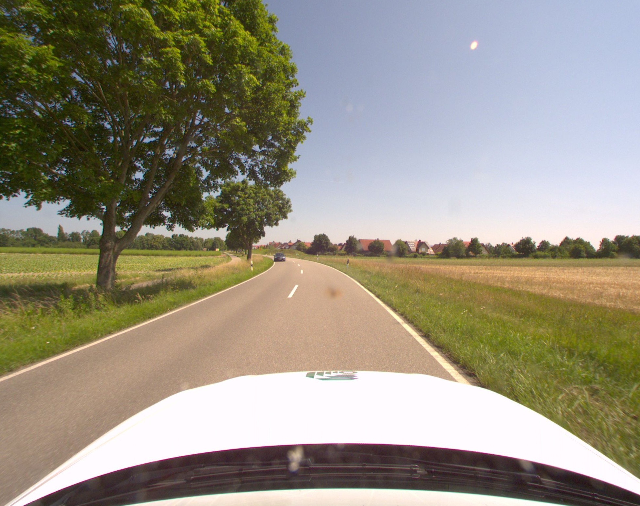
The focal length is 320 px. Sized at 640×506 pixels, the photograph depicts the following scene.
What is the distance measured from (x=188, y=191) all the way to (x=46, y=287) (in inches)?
394

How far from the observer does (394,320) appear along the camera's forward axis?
6.81 m

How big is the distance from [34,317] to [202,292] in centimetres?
505

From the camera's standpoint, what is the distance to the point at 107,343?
5658 mm

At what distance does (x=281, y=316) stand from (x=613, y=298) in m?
13.0

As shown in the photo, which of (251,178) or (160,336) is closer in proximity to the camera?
(160,336)

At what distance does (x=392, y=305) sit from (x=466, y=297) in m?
3.08

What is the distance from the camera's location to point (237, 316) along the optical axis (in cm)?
773

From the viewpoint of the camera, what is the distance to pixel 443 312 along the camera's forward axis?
6.95 m

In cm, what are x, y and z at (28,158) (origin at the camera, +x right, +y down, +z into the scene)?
(-646, -207, 716)

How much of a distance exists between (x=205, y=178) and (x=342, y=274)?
10.1 meters

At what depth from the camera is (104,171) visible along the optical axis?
10.1 m

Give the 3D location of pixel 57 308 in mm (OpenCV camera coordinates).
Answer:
(-6744, 1404, 8317)

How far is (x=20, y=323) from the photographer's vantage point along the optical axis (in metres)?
6.83

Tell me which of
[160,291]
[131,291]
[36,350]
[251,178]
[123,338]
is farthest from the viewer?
[251,178]

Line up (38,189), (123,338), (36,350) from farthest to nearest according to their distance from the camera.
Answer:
(38,189)
(123,338)
(36,350)

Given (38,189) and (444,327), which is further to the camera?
(38,189)

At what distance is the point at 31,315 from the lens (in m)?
7.75

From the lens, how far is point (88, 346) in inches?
216

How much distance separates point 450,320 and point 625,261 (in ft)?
238

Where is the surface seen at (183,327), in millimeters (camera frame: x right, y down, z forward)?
(-2844, 1522, 6693)

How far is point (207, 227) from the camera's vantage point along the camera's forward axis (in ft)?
55.2

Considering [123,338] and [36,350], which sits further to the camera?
[123,338]
